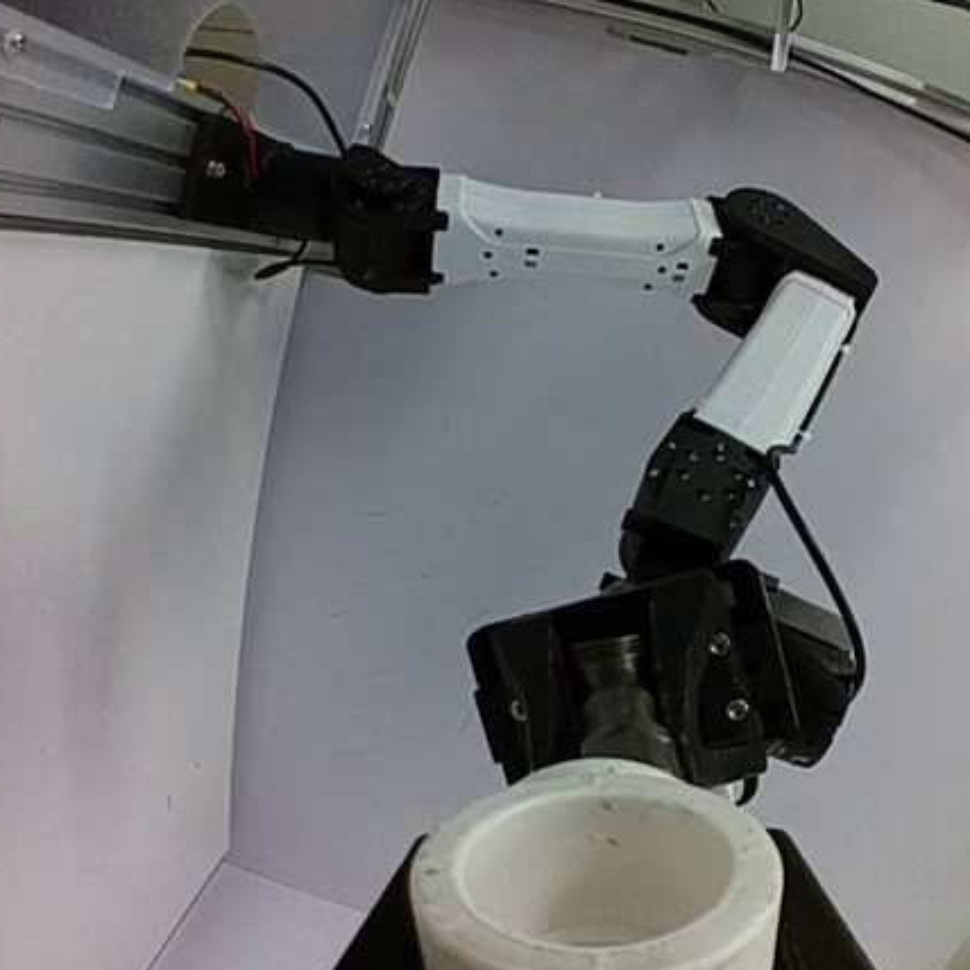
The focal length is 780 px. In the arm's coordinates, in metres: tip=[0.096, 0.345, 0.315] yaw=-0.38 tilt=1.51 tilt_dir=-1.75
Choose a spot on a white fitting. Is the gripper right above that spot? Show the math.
White fitting: pixel (599, 887)
Spot straight below the gripper: left of the picture
Offset right in the picture ≈ 0.009 m
Offset up in the picture ≈ 0.017 m
Picture right, in the arm's axes = (cos(yaw), sin(yaw)) = (cos(-0.38), sin(-0.38)) = (0.929, -0.371)
Picture up, in the arm's axes = (-sin(yaw), cos(yaw)) = (0.371, 0.929)
Move = offset right · picture right + offset up · picture up = 0.009 · (0.929, -0.371) + 0.017 · (0.371, 0.929) = (0.015, 0.012) m
Goal = tip + move = (0.096, 0.345) + (0.015, 0.012) = (0.111, 0.357) m
Distance to move = √(0.015² + 0.012²) = 0.019 m
Lined up (within 0.02 m)? 0.019 < 0.02, so yes
